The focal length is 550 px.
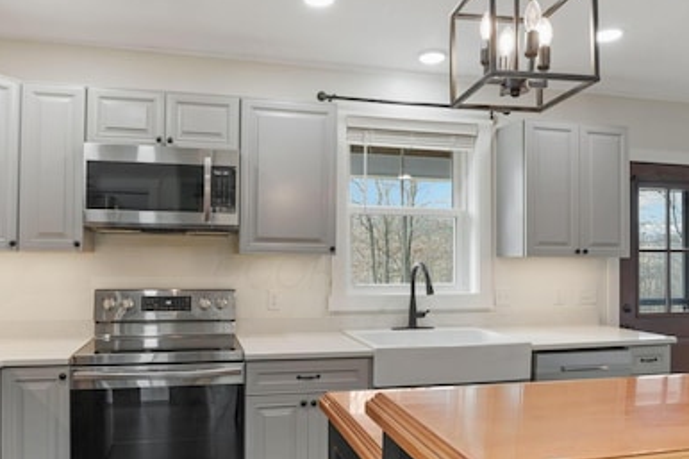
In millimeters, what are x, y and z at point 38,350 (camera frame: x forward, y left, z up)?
(2557, 1473, -586)

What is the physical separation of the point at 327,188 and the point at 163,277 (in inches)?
42.2

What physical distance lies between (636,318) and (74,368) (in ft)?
12.0

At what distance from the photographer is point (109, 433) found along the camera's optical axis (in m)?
2.41

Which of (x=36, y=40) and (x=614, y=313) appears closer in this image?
(x=36, y=40)

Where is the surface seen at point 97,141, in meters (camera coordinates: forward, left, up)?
(2.80, 1.26, 0.44)

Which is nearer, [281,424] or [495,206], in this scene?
[281,424]

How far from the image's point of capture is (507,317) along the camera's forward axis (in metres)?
3.73

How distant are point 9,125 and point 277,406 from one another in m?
1.91

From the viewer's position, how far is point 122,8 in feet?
9.00

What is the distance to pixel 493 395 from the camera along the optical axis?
3.35 feet

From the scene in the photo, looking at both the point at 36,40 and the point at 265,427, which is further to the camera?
the point at 36,40

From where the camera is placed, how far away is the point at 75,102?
2.80 m

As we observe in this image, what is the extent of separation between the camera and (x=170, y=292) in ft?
9.59

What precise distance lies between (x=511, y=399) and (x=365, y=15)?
2.32 metres

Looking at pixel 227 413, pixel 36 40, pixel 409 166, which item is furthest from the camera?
pixel 409 166

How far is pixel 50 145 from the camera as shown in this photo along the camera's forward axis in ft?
9.03

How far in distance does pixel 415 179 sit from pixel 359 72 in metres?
0.77

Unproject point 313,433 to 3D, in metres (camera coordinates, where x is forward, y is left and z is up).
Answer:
(2.67, 0.16, -1.02)

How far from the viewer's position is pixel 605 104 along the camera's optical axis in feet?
13.3

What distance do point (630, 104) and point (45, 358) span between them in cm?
409

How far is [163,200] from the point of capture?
279cm

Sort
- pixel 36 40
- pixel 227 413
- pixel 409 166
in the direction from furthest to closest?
pixel 409 166
pixel 36 40
pixel 227 413
